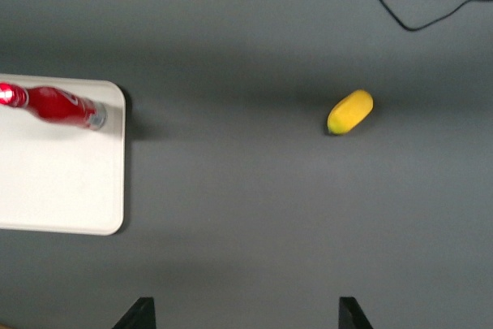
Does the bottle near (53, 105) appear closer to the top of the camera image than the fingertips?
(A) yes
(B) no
A
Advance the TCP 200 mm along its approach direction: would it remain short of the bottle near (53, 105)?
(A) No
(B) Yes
B
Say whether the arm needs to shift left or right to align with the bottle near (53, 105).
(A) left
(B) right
A
